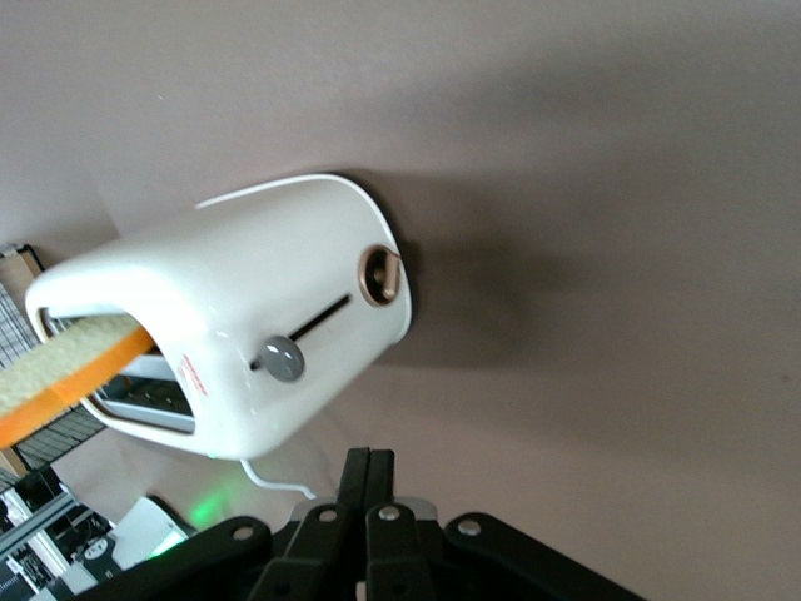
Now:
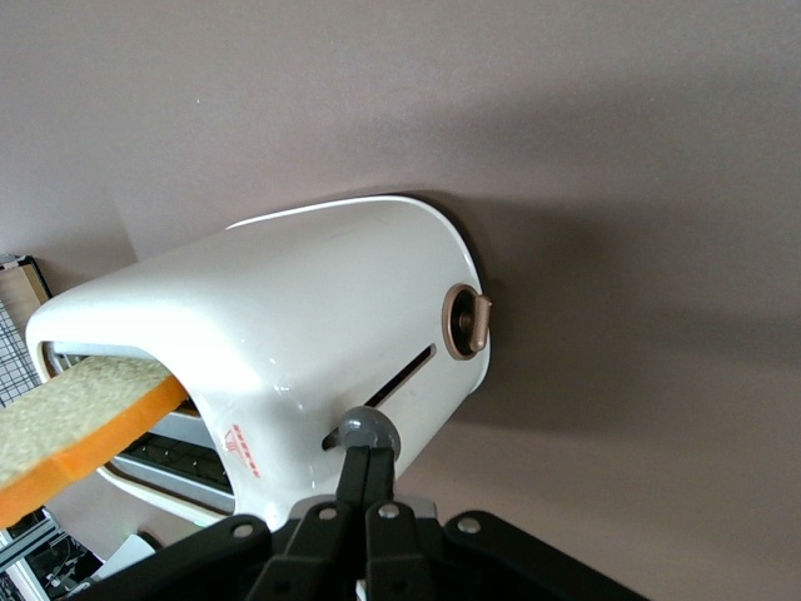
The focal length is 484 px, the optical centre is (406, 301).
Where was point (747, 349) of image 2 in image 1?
[602, 287]
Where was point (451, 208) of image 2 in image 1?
[371, 182]
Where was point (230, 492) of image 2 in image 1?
[192, 415]
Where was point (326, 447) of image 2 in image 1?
[253, 368]
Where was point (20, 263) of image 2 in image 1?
[19, 251]
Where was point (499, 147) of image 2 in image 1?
[403, 129]
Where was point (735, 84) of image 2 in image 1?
[565, 74]
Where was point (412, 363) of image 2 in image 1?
[330, 308]
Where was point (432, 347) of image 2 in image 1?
[349, 295]
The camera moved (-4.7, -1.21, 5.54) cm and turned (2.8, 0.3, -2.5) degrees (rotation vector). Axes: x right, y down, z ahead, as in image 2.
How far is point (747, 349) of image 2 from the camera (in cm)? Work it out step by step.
In image 1: (602, 287)
Lens distortion: small
With the camera's turn undone = (602, 287) rotated by (-2.8, -0.3, 2.5) degrees = (599, 319)
Disparity in x = 599 − 747 = -148 px
Pixels from centre = 599 − 406 = 193 px
Depth = (focal length × move right − pixels from centre × move ahead) ÷ disparity = (484 × (-4.7) − 193 × 5.54) ÷ (-148) = (-2274.8 − 1069.22) ÷ (-148) = -3344.02 ÷ (-148) = 22.6 cm
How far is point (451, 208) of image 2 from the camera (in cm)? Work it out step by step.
In image 1: (371, 182)
Lens distortion: small
With the camera's turn undone = (371, 182) rotated by (-2.8, -0.3, 2.5) degrees = (374, 205)
Disparity in x = 374 − 451 = -77 px
Pixels from centre = 374 − 406 = -32 px
Depth = (focal length × move right − pixels from centre × move ahead) ÷ disparity = (484 × (-4.7) − (-32) × 5.54) ÷ (-77) = (-2274.8 − (-177.28)) ÷ (-77) = -2097.52 ÷ (-77) = 27.2 cm
